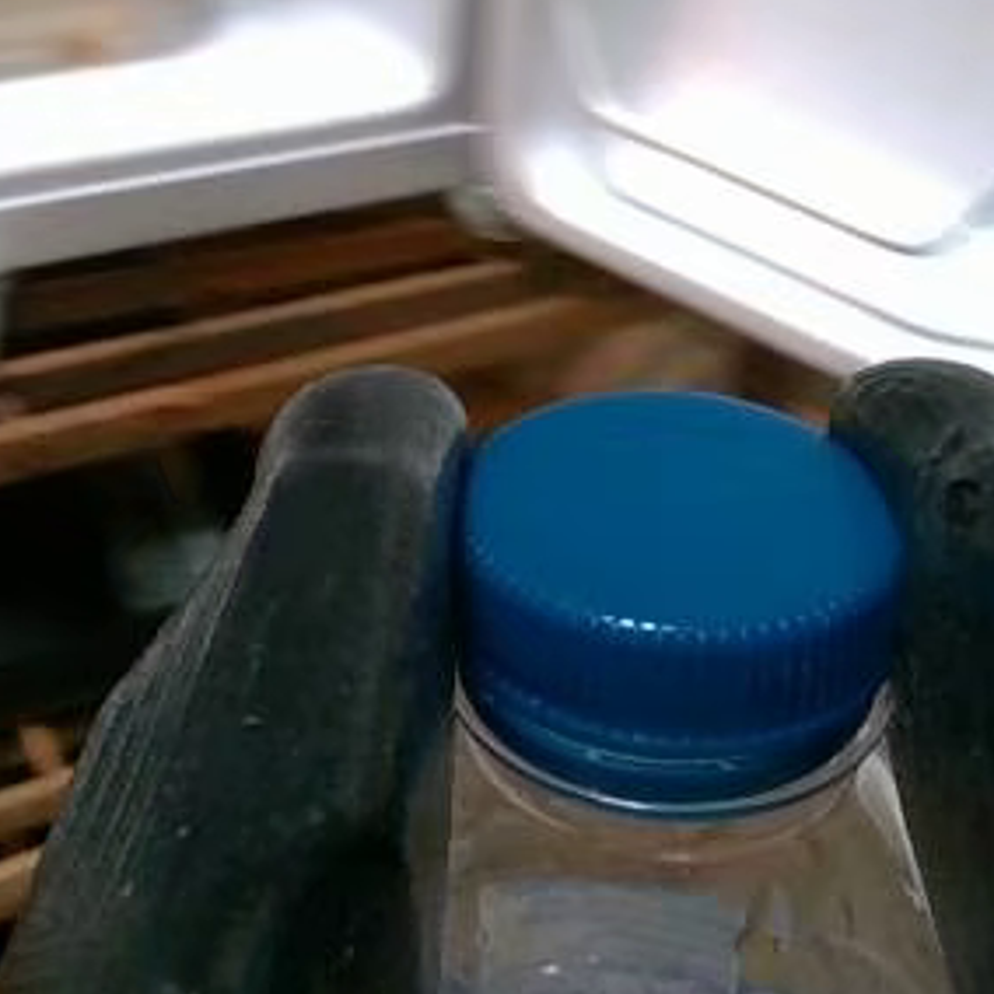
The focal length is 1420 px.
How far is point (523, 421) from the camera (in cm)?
9.6
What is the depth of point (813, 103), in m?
0.360
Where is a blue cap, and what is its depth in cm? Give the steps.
Pixel: (680, 593)
Edges: (463, 600), (897, 600)
Apparent size = 897 - 463 = 434 px
True size ≈ 2.5 cm
Depth = focal length × true size / apparent size = 1420 × 2.5 / 434 = 8.2 cm
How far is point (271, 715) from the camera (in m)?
0.062
